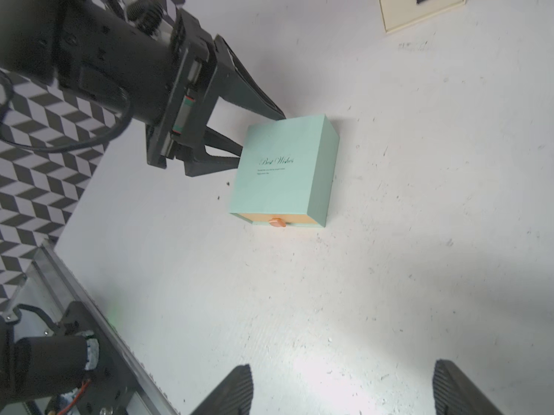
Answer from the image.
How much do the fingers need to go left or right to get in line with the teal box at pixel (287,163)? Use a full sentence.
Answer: I need to move sideways to line up with the teal box at pixel (287,163), and the move is 0.03 meters left.
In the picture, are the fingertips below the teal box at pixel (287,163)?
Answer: Yes.
